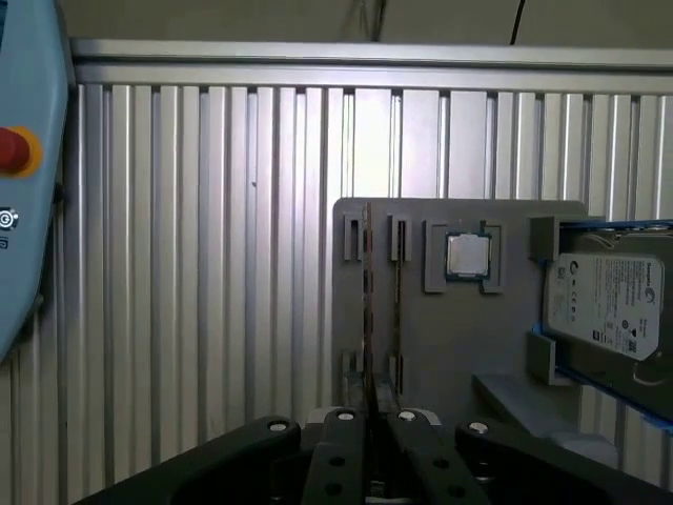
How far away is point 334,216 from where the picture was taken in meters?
0.335

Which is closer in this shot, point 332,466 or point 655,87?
point 332,466

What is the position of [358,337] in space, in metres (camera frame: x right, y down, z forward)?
(0.017, 0.065, 0.339)

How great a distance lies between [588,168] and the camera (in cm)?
33.9

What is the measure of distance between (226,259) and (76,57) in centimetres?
20.8

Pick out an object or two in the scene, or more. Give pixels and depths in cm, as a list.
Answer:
- square silver processor chip (467, 257): 32.3 cm

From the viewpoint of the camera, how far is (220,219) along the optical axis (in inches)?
13.42

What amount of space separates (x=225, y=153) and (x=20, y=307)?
193 mm

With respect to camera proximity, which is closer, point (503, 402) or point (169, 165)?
point (503, 402)

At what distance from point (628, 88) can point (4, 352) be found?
537mm

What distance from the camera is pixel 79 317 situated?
343mm

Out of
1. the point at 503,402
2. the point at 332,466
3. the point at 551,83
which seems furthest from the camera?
the point at 551,83

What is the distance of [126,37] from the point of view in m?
0.342

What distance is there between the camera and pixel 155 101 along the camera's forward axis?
341 mm

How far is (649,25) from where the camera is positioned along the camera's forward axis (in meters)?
0.339

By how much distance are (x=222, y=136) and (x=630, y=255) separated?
0.979ft

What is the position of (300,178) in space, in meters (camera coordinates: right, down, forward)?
(-0.030, -0.064, 0.340)

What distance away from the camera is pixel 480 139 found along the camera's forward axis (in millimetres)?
338
